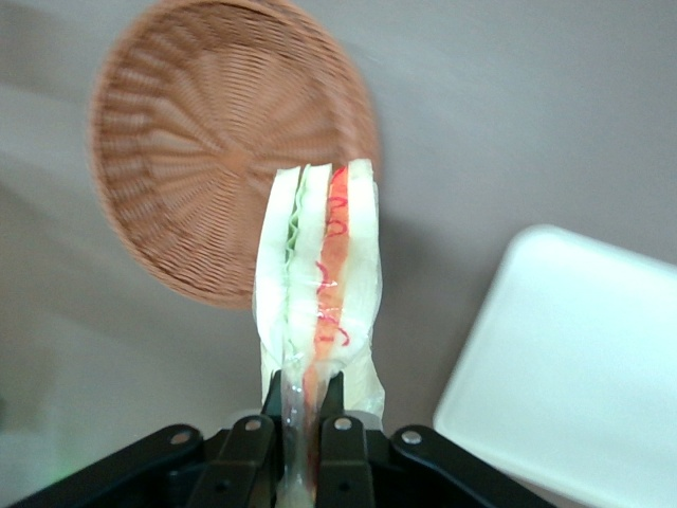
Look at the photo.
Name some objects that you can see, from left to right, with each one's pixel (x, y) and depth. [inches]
- brown wicker basket: [197, 108], 16.6 in
- white plastic tray: [564, 381], 16.7 in

